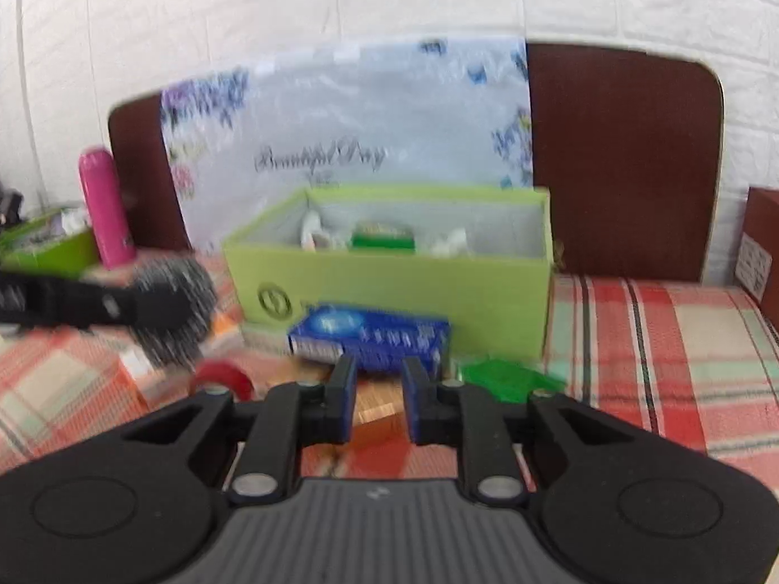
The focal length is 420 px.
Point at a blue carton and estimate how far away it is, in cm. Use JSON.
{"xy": [380, 339], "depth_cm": 28.2}
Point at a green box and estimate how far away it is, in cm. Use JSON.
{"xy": [492, 298], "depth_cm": 28.3}
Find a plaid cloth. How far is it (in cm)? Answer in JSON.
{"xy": [689, 364], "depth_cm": 25.6}
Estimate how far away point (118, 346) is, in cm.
37.4
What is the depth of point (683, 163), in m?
0.327
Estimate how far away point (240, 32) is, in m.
0.453
